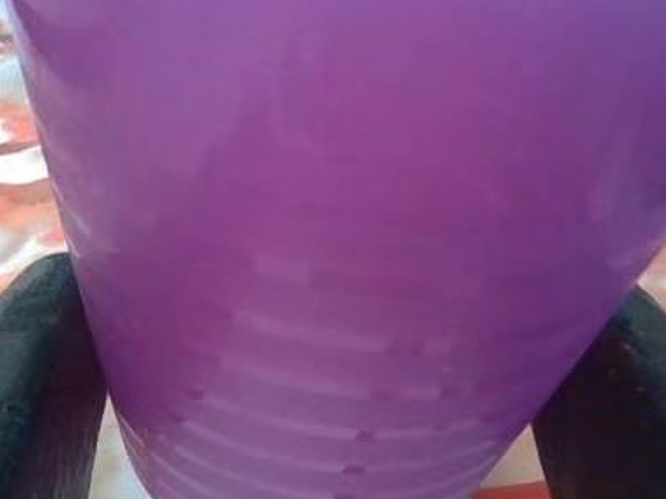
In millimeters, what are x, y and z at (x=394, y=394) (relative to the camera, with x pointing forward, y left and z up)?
(62, -5, -13)

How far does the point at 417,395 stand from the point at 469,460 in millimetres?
21

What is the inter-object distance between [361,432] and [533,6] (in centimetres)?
3.9

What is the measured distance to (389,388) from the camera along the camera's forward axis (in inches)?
2.40

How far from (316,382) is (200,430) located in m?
0.018

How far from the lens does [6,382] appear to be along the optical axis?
2.47 inches

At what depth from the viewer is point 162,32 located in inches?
1.83

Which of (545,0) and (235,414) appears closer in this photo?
(545,0)

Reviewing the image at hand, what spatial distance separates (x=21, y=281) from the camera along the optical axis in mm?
79

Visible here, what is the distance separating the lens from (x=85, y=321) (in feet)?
0.260

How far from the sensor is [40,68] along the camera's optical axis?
5.4 cm

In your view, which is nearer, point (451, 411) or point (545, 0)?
point (545, 0)

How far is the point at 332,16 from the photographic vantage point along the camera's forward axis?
0.144ft

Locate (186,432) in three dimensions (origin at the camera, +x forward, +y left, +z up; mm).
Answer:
(72, 15, -19)

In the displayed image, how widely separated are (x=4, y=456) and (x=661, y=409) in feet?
0.193

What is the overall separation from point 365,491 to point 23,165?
210 mm

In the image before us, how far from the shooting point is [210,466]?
0.075m

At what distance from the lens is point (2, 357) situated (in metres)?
0.065

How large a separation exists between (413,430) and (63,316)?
0.039m

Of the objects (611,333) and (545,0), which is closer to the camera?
(545,0)

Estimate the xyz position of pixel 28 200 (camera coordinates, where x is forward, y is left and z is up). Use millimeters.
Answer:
(225, 100, 17)
